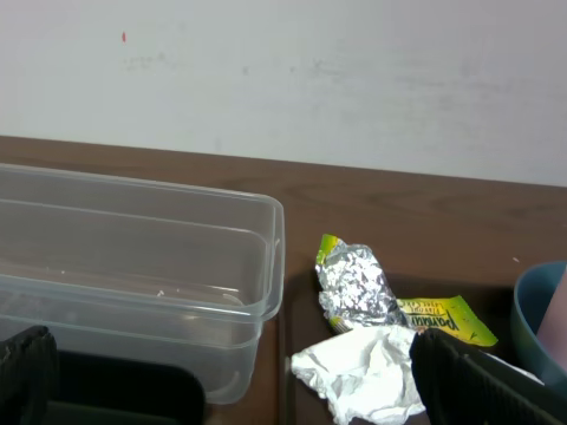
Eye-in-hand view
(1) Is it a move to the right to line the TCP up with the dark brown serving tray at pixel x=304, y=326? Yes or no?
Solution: yes
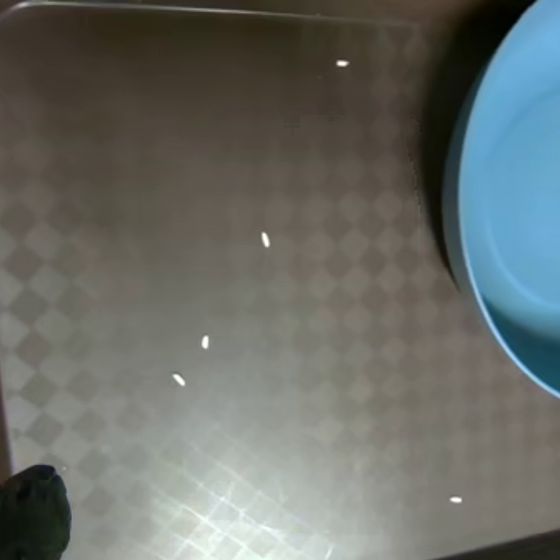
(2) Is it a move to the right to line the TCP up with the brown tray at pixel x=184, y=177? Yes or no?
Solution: no
